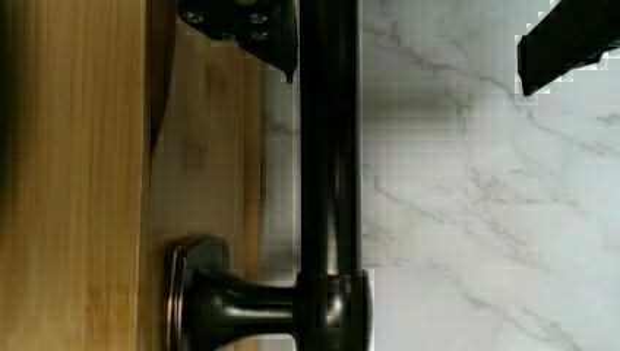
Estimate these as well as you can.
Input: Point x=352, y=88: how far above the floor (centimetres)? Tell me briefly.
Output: It's 8.8 cm up.
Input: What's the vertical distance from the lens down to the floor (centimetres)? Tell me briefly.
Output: It's 24.5 cm up.
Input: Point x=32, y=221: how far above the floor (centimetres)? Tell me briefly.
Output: It's 13.4 cm up.
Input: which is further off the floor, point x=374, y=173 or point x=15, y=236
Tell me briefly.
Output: It's point x=15, y=236.
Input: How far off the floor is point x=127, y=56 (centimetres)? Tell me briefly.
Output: It's 13.4 cm up.
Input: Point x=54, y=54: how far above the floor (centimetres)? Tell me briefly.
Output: It's 13.4 cm up.
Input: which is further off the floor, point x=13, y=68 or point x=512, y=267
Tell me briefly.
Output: It's point x=13, y=68.
